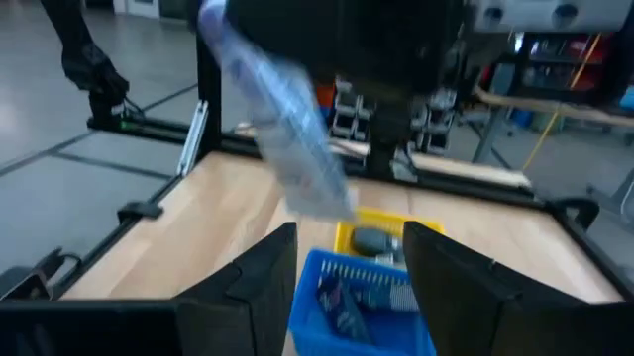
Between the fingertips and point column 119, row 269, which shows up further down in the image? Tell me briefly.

In the image, point column 119, row 269 appears further down.

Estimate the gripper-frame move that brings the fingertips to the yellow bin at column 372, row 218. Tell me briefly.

It's 6.9 cm right, 16.3 cm down and 32.5 cm forward.

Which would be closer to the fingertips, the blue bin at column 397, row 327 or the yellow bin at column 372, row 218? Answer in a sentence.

For the blue bin at column 397, row 327 versus the yellow bin at column 372, row 218, the item nearer the tool tip is the blue bin.

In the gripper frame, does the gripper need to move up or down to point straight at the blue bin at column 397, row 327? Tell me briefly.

It's down.

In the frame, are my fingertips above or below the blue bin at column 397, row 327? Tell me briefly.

In the frame, the fingertips are above the blue bin at column 397, row 327.

